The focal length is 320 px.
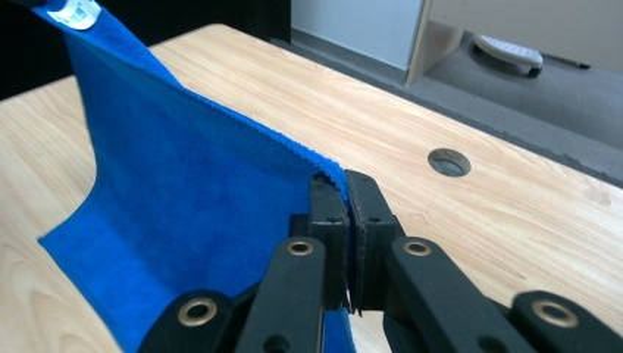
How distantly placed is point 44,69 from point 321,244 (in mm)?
1150

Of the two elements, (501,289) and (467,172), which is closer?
(501,289)

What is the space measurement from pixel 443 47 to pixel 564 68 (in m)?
0.677

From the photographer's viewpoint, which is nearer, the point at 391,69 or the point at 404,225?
the point at 404,225

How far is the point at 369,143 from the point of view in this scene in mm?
406

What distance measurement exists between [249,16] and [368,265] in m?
1.625

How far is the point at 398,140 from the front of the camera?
409mm

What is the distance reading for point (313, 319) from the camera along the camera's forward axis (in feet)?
0.165

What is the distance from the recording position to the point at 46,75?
0.895 m

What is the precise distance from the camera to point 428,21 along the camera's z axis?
55.20 inches

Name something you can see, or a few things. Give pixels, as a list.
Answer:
- cloth (182, 214)

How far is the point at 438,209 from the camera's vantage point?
0.333 m

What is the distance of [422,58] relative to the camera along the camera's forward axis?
1558 mm

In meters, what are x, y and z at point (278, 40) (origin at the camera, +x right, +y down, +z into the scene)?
(-0.169, -0.709, 1.666)

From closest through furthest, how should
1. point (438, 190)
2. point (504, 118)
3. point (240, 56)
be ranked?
point (438, 190), point (240, 56), point (504, 118)

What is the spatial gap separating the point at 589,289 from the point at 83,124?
59.7cm

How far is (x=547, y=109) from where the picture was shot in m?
1.451

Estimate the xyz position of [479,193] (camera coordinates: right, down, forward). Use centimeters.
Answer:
(18.5, 1.9, 34.9)
